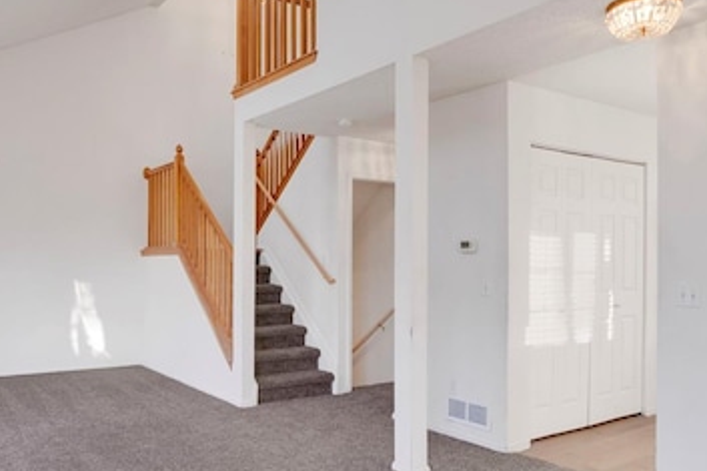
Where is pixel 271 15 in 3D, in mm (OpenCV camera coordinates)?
(-692, -1778, 5002)

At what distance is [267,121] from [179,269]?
203 centimetres

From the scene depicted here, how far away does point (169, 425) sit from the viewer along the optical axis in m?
4.42

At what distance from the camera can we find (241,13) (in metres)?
5.29

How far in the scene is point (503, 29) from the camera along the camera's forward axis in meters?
3.27

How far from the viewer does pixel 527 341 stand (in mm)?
4367

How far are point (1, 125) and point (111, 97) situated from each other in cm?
133

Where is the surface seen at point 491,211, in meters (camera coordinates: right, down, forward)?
(0.92, -0.15, 4.36)

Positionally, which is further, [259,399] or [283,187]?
[283,187]

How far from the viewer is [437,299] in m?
4.66

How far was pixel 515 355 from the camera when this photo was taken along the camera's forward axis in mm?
4253

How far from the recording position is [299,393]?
5.47 meters

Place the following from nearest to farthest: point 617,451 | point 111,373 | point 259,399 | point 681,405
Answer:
point 681,405 < point 617,451 < point 259,399 < point 111,373

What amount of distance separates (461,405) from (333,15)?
2.86 m

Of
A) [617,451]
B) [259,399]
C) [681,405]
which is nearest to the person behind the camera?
[681,405]

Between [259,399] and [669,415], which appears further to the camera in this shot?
[259,399]

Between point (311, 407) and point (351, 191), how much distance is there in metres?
2.06

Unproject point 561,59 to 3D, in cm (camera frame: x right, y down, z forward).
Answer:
(117, -101, 378)

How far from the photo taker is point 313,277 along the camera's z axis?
6160 mm

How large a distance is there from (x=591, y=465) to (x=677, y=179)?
1.80 m

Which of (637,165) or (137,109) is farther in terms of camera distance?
(137,109)

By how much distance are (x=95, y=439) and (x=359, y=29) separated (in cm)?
329

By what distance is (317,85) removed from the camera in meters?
4.25
